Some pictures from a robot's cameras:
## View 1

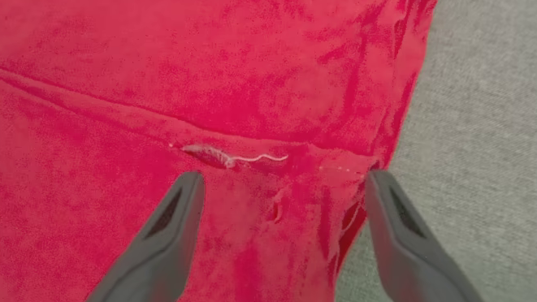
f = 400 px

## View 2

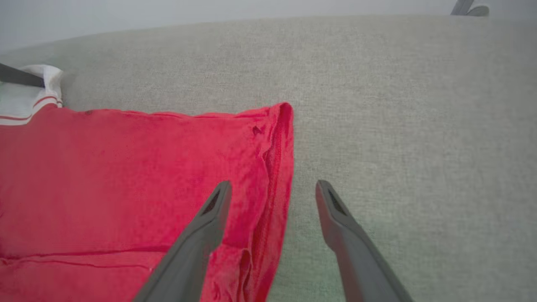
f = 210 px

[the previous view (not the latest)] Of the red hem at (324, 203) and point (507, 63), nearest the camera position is the red hem at (324, 203).
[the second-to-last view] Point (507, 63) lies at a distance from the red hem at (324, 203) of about 4.4in.
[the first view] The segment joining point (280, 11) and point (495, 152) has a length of 4.5in.
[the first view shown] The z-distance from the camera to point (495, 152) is 6.4in.
